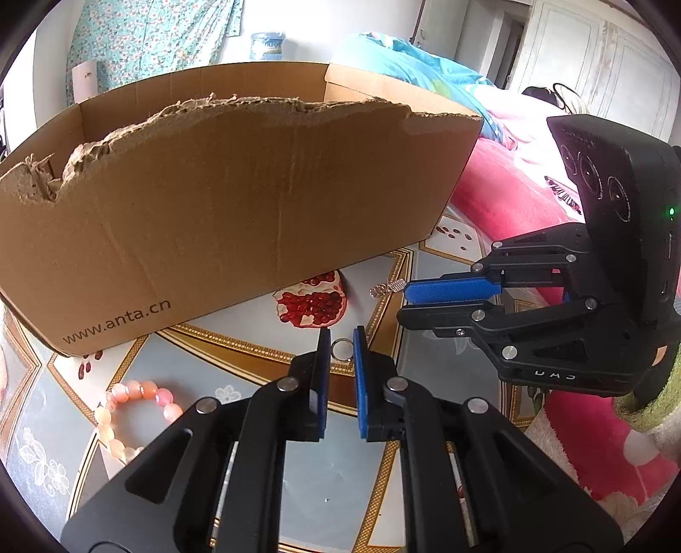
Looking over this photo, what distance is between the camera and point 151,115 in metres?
0.182

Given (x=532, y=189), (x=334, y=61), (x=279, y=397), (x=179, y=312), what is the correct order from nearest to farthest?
(x=279, y=397) → (x=179, y=312) → (x=532, y=189) → (x=334, y=61)

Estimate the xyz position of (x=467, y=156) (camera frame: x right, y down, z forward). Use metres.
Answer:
(0.089, -0.082, 0.159)

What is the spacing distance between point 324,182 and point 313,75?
0.790ft

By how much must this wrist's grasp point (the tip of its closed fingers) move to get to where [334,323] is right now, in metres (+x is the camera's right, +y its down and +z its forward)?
(-0.004, -0.004, 0.018)

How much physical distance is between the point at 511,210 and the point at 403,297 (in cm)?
21.0

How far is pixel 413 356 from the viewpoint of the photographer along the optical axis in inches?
5.61

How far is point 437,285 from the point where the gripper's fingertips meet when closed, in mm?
66

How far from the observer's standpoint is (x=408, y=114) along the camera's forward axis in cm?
10.6

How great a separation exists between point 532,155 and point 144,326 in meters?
0.659

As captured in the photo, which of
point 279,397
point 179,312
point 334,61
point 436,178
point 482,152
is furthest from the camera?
point 334,61

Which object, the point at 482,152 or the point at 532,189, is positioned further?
the point at 482,152

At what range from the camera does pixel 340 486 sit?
88mm

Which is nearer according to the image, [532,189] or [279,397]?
[279,397]

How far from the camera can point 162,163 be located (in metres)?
0.066

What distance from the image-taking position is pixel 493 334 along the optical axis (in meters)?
0.106

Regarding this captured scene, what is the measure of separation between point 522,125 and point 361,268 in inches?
21.65

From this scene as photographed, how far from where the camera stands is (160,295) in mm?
105

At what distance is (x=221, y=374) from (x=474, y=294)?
14.8cm

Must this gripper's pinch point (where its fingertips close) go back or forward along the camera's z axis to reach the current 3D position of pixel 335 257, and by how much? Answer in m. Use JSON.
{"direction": "forward", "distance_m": 0.033}

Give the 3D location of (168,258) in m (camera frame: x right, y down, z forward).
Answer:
(-0.075, -0.005, 0.094)

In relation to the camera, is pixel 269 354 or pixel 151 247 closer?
pixel 151 247

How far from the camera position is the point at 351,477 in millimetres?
92

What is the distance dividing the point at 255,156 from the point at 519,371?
142 mm

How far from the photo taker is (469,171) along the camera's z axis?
30.4 centimetres

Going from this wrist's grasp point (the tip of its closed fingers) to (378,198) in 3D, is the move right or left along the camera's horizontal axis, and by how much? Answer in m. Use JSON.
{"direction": "right", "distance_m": 0.021}

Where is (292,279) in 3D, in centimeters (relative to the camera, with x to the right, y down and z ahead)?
(-3.0, 0.5, 15.7)
